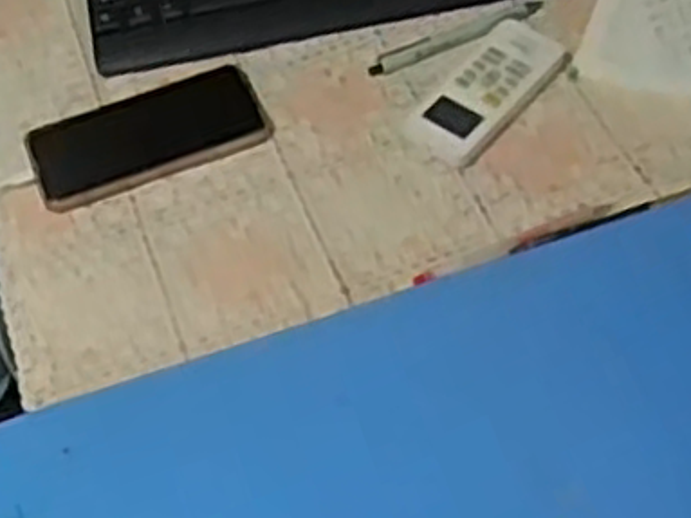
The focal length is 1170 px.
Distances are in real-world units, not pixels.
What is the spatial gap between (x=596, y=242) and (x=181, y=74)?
0.337m

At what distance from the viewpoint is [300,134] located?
32.53 inches

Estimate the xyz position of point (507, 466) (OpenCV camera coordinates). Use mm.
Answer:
(89, 114, 650)

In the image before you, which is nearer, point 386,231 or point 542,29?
point 386,231

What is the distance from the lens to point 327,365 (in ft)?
2.307

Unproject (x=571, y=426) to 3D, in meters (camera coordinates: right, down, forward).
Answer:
(0.127, 0.094, 0.664)

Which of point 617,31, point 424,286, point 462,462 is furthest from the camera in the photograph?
point 617,31

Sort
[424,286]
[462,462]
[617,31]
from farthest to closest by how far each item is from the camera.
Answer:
[617,31]
[424,286]
[462,462]

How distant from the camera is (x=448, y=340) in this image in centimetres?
70.5

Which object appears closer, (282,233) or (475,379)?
(475,379)

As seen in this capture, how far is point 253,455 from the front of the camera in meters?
0.665

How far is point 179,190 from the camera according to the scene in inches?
31.59

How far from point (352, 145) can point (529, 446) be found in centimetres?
26.1

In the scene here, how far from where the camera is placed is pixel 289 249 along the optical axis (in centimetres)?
77.1

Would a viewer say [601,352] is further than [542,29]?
No

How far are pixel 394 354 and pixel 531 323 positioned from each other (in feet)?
0.278

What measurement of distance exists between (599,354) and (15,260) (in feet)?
1.260

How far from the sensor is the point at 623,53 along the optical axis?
0.839 meters

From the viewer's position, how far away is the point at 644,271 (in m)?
0.723

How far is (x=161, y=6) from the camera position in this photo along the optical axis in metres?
0.887

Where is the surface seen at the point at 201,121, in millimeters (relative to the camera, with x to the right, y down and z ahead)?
(-104, -99, 838)

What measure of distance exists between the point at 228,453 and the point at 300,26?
366 mm

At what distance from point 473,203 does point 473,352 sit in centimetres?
12.7
